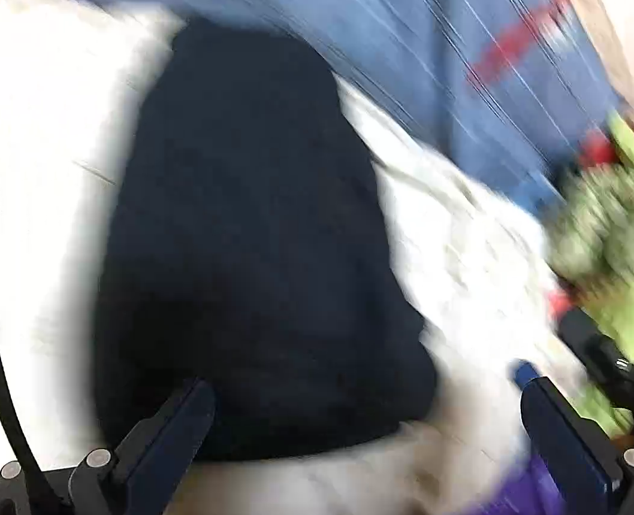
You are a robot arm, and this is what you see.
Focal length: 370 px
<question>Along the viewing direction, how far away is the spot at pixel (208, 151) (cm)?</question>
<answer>Close to 26.3 cm.</answer>
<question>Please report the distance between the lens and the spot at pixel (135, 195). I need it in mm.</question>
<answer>About 230 mm from the camera.</answer>
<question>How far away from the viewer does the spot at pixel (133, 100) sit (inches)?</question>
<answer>Roughly 11.6 in from the viewpoint.</answer>
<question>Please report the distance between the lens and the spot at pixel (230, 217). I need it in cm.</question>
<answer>Around 25.0 cm.</answer>
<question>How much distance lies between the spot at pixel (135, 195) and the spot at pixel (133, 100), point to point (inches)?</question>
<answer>About 5.1 in.</answer>
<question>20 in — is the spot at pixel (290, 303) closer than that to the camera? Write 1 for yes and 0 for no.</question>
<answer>1</answer>
